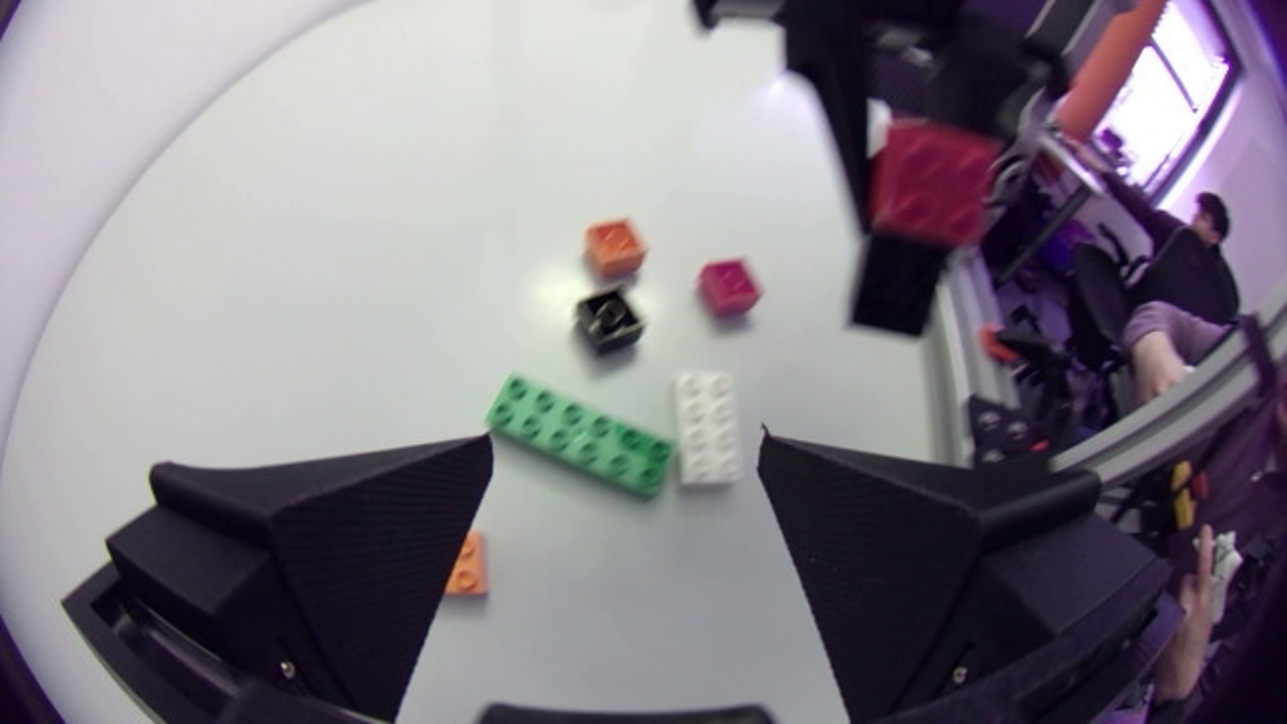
Question: Which one is more in the foreground, the worktop or the green brick?
Answer: the green brick

Question: Can u tell how long the green brick is
Report lengths in centimeters.
Answer: 10.1 centimeters

Question: Between the green brick at (x=580, y=435) and the worktop at (x=302, y=240), what's the distance, in centimeters?
Answer: 27.1 centimeters

